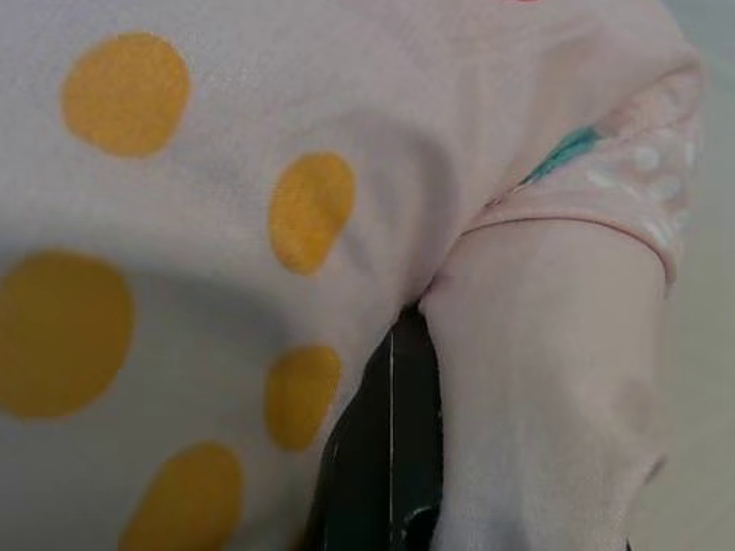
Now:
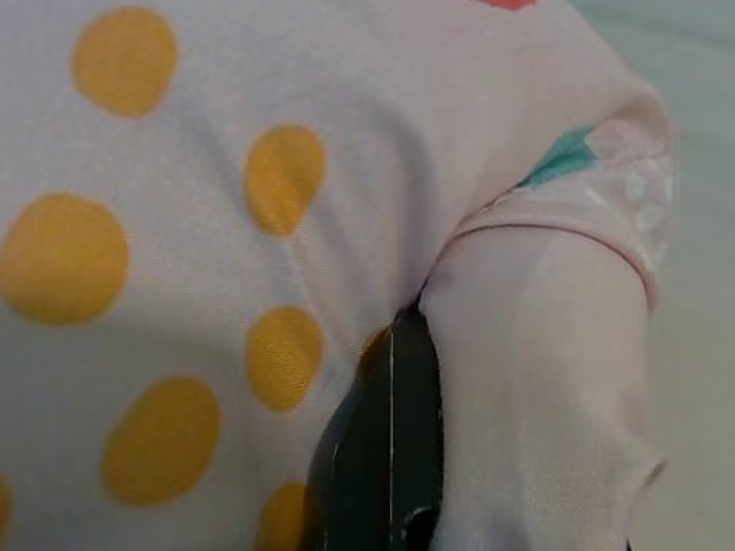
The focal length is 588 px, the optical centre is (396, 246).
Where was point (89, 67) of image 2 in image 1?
moved
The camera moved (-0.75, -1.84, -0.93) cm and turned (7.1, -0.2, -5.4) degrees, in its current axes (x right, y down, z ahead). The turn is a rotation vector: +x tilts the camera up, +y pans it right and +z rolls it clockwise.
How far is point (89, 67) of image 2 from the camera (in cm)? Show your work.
In image 1: it moved, so can't triangulate
Depth by eye ≈ 6.5 cm
